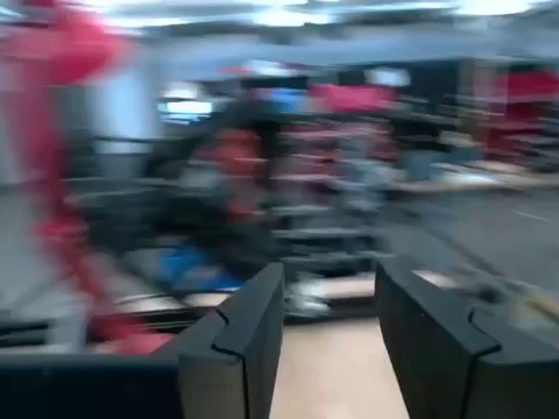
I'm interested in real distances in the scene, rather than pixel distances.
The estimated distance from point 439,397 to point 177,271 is 16.0 inches.
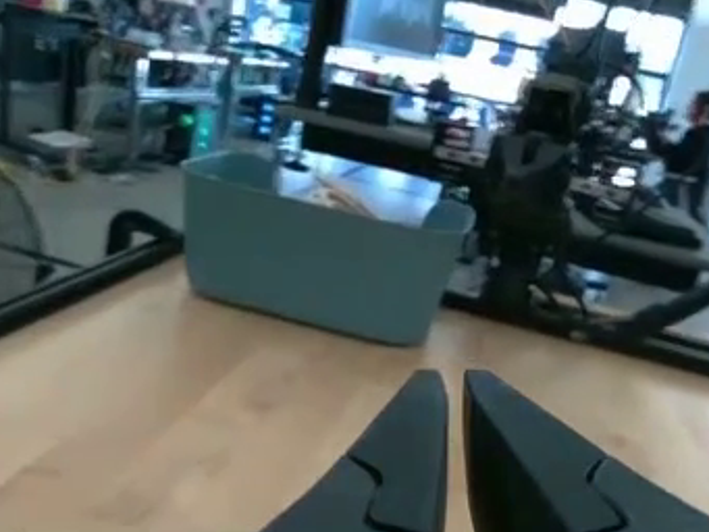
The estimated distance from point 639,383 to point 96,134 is 193.2 inches.
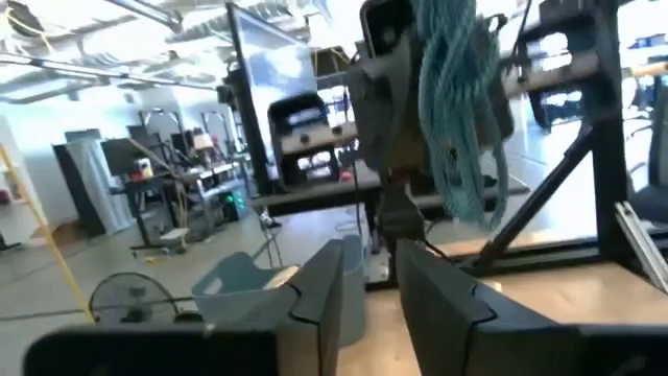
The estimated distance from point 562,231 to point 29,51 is 254.5 inches.
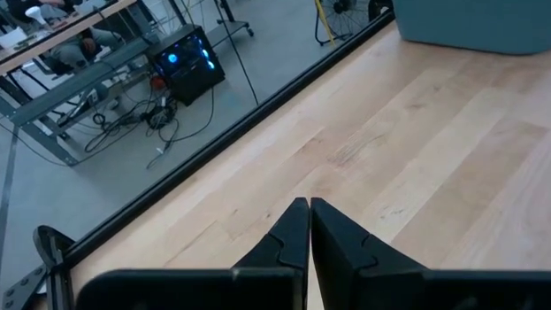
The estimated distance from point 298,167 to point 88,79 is 100.3 inches.
